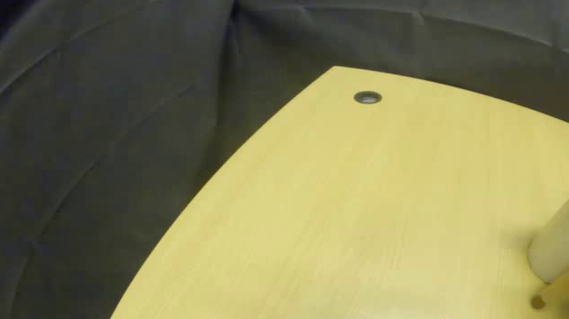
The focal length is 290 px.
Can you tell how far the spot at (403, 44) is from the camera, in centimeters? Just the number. 60.7
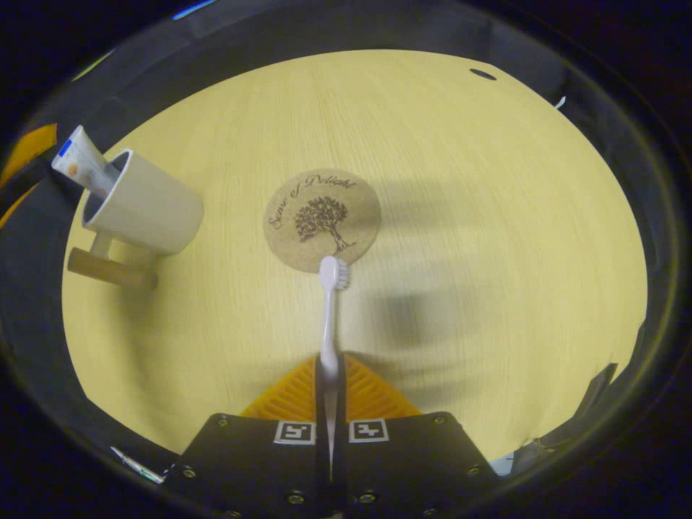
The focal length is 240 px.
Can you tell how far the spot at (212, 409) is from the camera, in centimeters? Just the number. 14.9
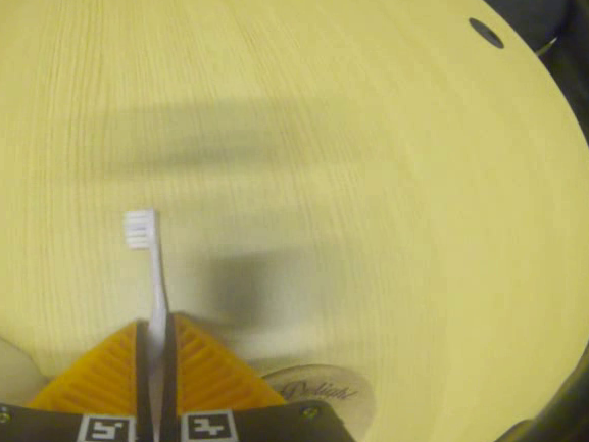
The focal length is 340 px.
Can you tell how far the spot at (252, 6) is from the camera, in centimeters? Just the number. 23.6
